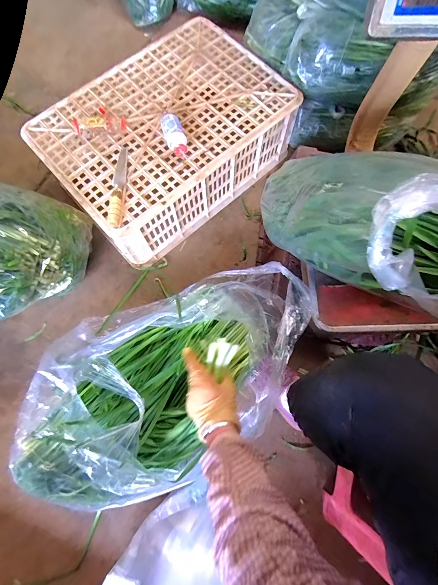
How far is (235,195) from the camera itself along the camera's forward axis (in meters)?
0.793

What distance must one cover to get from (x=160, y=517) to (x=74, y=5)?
1.657 metres

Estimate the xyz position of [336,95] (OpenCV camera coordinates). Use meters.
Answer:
(0.286, -0.477, 0.662)

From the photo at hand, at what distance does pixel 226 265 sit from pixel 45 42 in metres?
1.108

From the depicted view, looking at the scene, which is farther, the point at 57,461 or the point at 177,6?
the point at 177,6

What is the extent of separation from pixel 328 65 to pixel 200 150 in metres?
0.345

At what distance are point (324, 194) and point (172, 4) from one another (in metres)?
1.147

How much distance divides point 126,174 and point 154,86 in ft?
0.891

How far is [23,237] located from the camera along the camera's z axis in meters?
0.484

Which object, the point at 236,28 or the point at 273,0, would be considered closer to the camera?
the point at 273,0

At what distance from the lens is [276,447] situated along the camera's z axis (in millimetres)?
621

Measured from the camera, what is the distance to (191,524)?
1.828 ft

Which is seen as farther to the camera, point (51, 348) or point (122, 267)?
point (122, 267)

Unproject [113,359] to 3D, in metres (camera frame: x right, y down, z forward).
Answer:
(-0.233, 0.148, 0.601)

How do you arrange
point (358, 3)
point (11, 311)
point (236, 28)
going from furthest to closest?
point (236, 28)
point (358, 3)
point (11, 311)

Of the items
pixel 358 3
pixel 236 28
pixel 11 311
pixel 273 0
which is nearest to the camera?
pixel 11 311

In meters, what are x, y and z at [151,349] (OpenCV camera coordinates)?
(-0.151, 0.127, 0.611)

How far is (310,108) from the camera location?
71.3 cm

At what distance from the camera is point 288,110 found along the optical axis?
0.666 m

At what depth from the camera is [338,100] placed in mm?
678

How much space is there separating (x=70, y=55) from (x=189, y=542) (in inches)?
60.26

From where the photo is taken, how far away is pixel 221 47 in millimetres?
718

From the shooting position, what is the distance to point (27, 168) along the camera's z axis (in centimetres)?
80.4
